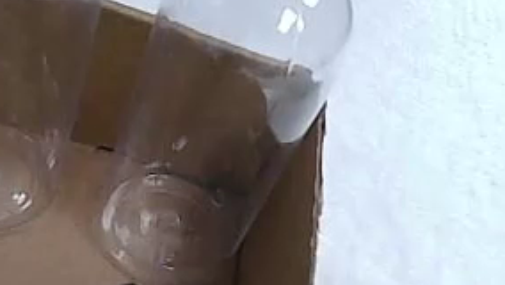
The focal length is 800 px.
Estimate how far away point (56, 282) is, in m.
0.230
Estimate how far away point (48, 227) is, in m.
0.240
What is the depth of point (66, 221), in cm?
24.4
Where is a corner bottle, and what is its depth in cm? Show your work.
Pixel: (219, 86)
Opposite edges: (146, 48), (324, 103)
Apparent span = √((324 - 146)² + (103 - 48)²) = 186 px
True span ≈ 4.4 cm
Depth = focal length × true span / apparent span = 800 × 4.4 / 186 = 18.9 cm
